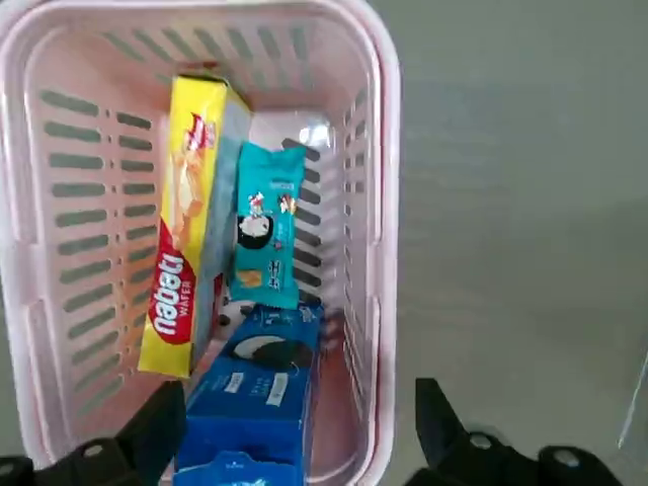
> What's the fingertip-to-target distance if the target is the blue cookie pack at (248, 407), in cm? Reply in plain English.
Something like 4.9 cm.
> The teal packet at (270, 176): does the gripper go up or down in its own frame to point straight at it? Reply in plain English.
Move the gripper up.
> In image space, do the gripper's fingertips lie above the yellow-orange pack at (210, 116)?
No.
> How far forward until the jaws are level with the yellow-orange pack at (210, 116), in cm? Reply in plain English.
Estimated 9.7 cm.
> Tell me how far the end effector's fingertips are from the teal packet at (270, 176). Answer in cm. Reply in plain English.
I estimate 18.7 cm.
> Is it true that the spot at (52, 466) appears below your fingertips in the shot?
Yes.
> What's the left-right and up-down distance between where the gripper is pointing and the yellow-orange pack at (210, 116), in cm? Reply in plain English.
Slide 6.2 cm left and 12.2 cm up.
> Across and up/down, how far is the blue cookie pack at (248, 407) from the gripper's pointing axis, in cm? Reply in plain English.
Move 2.8 cm left and 2.7 cm down.
